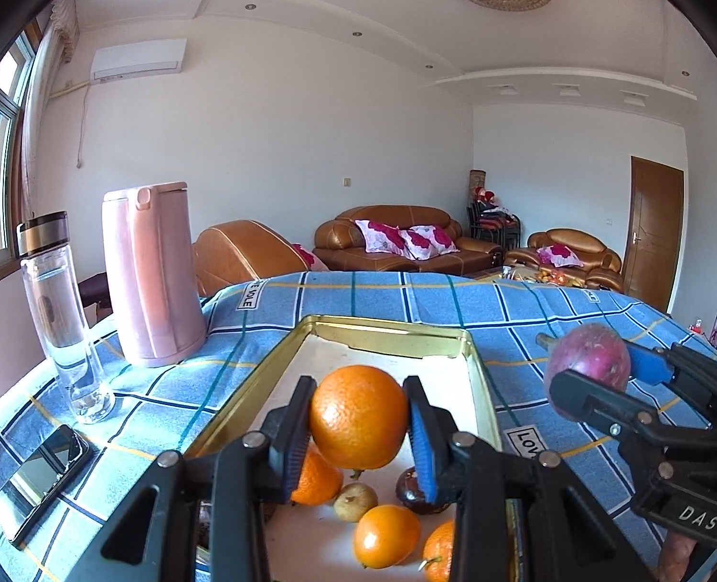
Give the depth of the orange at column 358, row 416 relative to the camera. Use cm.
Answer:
9 centimeters.
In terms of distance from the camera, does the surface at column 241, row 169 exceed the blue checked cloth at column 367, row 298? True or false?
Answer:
True.
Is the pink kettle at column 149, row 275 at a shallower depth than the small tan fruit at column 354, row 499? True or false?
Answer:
False.
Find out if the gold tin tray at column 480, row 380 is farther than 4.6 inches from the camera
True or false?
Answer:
True.
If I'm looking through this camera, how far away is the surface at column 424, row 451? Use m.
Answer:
0.07 meters.
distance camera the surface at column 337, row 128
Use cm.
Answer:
260 centimeters.
